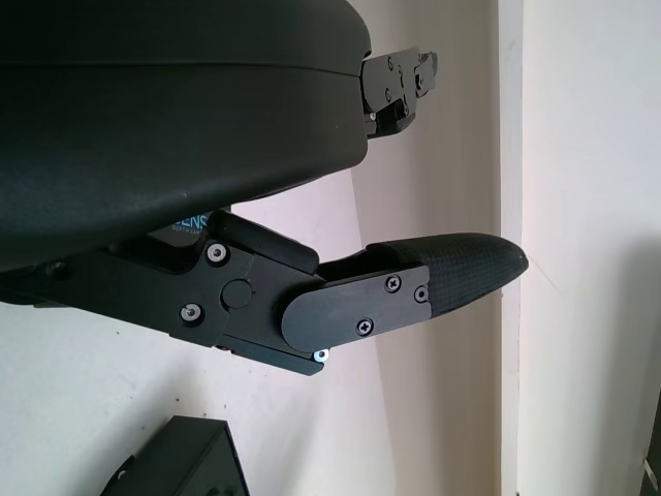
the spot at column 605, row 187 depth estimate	38.7 centimeters
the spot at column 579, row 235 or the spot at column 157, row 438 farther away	the spot at column 579, row 235
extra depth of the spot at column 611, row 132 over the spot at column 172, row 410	16.0 centimeters
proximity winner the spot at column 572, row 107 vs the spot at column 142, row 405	the spot at column 142, row 405
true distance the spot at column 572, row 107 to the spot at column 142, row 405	40.6 centimeters
